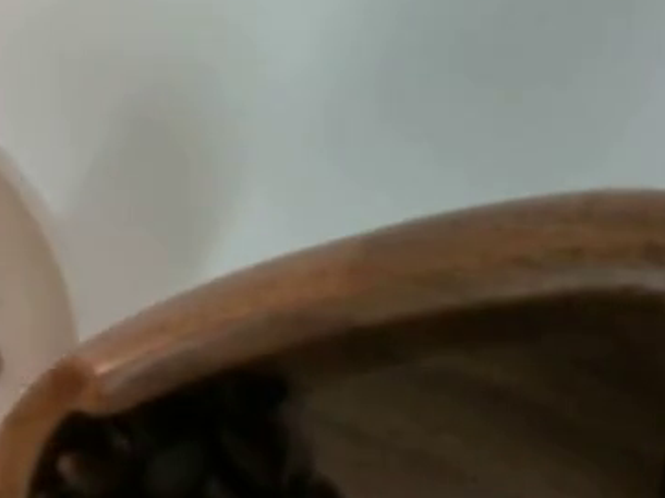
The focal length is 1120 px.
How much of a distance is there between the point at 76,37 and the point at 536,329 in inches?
12.27

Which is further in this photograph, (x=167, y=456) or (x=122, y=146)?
(x=122, y=146)

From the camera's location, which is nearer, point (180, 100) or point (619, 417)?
point (619, 417)

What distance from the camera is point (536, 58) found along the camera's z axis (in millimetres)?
376

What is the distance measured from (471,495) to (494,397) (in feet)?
0.040

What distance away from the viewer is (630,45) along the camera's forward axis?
0.373 m

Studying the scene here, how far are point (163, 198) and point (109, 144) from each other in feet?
0.088

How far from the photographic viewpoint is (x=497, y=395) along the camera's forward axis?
12.0 centimetres

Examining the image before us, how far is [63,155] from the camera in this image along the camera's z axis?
39.3 cm

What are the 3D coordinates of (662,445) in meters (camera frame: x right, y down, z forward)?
(0.035, 0.021, 0.119)

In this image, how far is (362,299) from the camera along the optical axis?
0.103 meters

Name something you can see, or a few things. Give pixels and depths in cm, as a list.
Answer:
- cup (525,288): 10.1 cm

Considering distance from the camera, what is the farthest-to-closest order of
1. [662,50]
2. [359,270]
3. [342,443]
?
[662,50]
[342,443]
[359,270]

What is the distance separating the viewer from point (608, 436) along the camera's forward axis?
120mm

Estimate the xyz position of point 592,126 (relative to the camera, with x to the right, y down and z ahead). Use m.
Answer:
(0.087, -0.041, 0.373)

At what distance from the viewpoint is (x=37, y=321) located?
389 mm

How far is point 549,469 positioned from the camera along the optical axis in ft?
0.401
